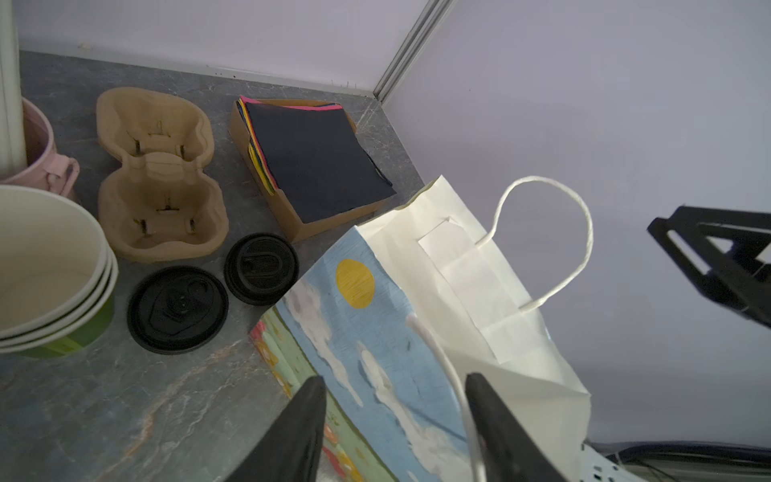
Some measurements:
Were the photo reflected across its horizontal midline, where would the brown cup carrier end up, left or right?
Left

Is the horizontal gap from the brown cup carrier to the left edge bigger than half the image width?
No

